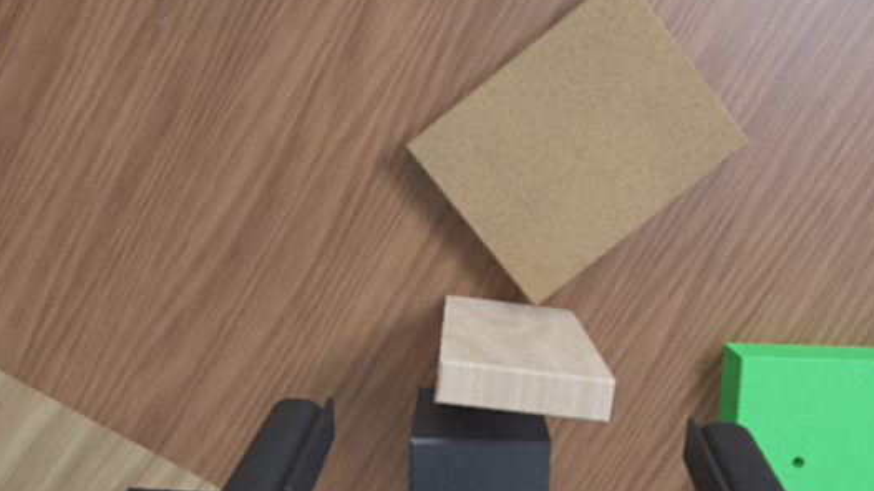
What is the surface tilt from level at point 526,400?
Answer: About 1°.
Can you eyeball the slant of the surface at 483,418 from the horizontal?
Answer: About 90°.
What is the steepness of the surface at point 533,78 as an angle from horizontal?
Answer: About 0°.
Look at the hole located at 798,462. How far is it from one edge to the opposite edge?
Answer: About 0.4 centimetres.
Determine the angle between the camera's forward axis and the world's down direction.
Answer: About 10°.
